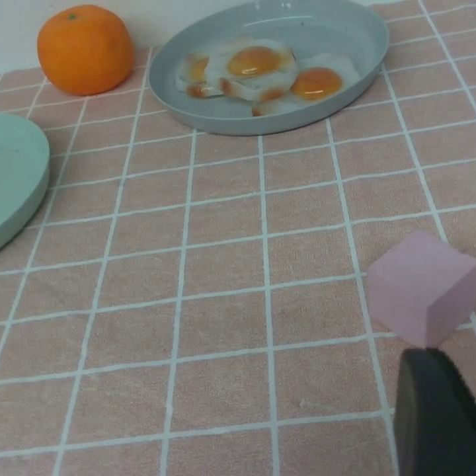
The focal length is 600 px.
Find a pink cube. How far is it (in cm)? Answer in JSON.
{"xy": [422, 278], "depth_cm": 25.6}
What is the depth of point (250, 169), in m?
0.395
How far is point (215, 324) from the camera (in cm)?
30.6
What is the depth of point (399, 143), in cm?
38.7
